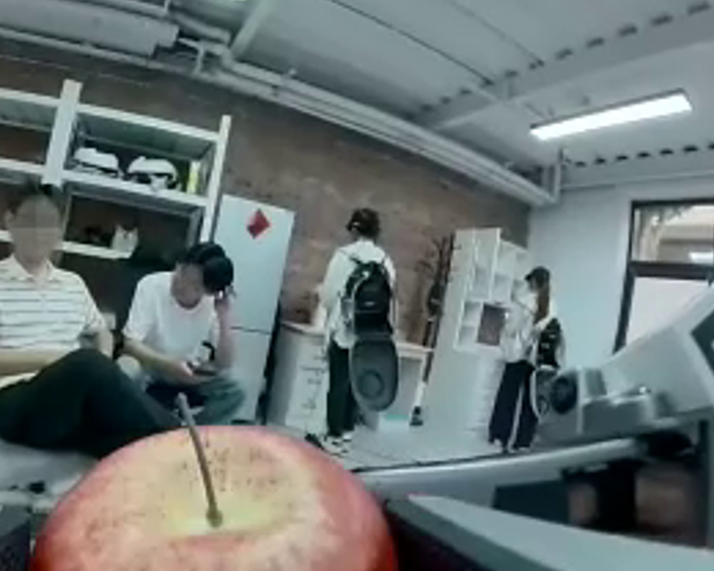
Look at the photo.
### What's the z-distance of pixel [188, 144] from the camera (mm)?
2588 millimeters

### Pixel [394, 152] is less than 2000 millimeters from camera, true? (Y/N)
N

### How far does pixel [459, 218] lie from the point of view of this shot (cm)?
468 centimeters

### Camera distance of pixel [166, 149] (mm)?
2727 millimeters

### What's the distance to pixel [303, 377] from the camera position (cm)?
307 centimeters

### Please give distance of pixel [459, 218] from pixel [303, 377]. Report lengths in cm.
262 centimeters

